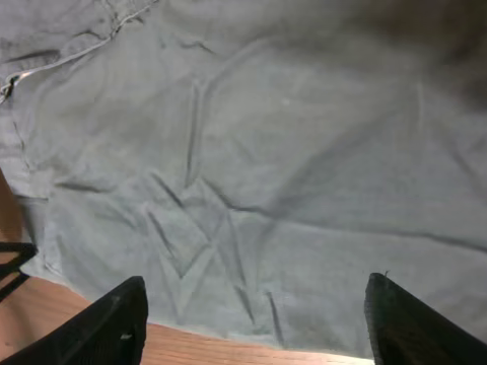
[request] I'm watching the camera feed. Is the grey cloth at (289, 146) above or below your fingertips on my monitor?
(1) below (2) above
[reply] 2
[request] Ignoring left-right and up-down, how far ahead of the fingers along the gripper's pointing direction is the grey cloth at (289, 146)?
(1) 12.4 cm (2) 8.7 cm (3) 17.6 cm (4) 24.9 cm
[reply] 1
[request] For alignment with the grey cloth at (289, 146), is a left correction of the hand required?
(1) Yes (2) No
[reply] 2
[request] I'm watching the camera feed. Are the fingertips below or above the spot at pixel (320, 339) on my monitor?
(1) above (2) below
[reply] 1
